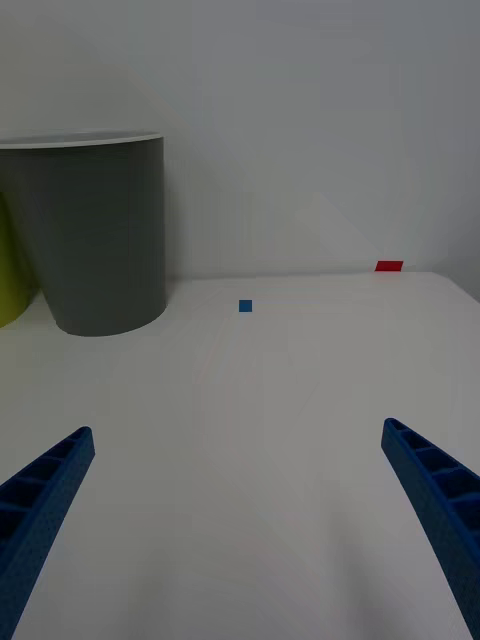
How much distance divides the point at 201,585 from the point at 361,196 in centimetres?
54.1

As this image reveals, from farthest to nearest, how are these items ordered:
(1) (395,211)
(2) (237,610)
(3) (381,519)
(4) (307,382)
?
(1) (395,211) → (4) (307,382) → (3) (381,519) → (2) (237,610)

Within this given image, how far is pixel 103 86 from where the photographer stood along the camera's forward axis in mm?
544

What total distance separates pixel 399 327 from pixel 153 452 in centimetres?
33.6

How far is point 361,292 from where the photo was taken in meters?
0.59

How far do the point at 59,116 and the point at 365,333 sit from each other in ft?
1.74

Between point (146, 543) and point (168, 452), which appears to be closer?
point (146, 543)

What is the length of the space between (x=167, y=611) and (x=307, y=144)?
557mm

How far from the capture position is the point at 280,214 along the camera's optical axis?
0.62m

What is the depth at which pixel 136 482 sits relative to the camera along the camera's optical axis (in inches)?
12.62

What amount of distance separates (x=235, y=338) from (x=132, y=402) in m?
0.16

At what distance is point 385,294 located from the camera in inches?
22.83

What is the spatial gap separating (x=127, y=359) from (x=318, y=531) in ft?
0.98

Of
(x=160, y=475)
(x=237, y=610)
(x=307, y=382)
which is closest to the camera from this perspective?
(x=237, y=610)

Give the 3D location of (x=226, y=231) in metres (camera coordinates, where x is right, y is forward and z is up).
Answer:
(-0.015, 0.638, 0.148)

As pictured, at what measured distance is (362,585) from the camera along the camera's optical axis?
0.23m

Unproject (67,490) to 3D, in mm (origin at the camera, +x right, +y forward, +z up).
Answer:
(-56, 130, -56)

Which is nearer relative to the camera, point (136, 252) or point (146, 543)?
point (146, 543)

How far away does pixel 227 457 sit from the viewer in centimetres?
33.6

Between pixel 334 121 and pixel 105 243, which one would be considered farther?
pixel 334 121

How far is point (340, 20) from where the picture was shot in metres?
0.48

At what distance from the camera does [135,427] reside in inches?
14.86

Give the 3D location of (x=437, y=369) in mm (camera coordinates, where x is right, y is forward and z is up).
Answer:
(213, 414, -49)
